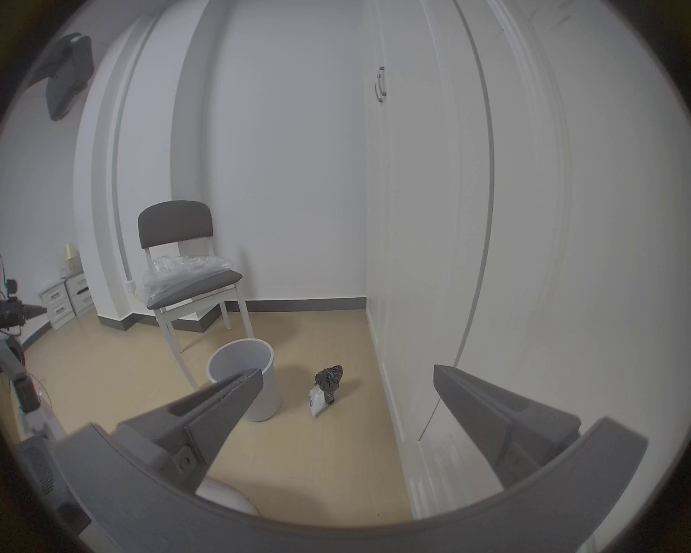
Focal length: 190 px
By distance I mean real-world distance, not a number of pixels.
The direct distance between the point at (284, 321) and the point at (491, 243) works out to 119 cm.
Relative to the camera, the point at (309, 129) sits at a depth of 90 cm.
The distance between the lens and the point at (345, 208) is 108 cm.
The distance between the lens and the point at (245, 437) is 46 cm.
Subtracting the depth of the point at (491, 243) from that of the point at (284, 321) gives 102 cm.
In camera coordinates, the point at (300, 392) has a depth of 66 cm.
